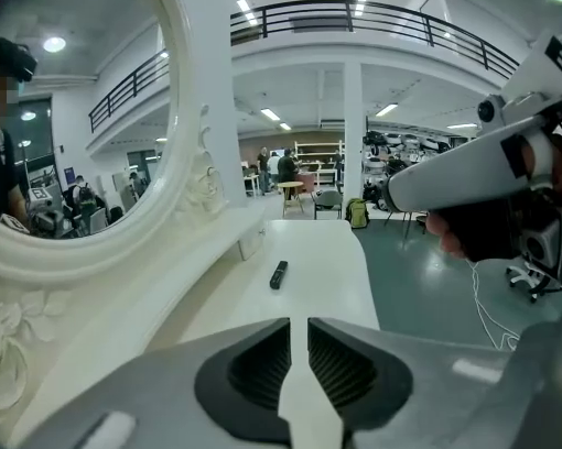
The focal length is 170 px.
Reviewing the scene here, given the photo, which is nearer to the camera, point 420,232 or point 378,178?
point 420,232

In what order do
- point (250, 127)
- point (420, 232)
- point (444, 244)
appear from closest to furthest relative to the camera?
point (444, 244), point (420, 232), point (250, 127)

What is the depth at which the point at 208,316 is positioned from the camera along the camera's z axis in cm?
26.7

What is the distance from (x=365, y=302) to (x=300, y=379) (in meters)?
0.174

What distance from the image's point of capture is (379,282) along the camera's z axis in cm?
125.9

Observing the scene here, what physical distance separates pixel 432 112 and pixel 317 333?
5.270 metres

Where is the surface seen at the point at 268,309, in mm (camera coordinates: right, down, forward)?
(-24, 152, 275)

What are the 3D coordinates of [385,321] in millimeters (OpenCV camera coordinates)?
(706, 667, 902)

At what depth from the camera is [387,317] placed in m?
0.930

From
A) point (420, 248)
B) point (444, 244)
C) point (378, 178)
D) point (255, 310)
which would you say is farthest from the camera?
point (378, 178)

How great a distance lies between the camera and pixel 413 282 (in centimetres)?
117.2

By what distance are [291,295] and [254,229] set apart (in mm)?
217

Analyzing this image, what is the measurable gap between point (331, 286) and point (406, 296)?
4.118 ft

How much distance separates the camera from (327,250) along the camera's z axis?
0.437m

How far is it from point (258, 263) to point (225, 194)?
30.9 cm

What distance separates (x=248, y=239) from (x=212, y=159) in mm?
256

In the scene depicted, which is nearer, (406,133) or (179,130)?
(179,130)

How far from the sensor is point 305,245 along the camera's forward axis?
1.538 ft

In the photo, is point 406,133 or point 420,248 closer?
point 420,248

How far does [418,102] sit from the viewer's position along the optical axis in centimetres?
252.0

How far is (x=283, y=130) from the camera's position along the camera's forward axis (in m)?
4.271

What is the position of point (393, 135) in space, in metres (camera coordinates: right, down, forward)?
(1.653, -1.365, 2.023)

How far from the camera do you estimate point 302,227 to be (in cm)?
59.5
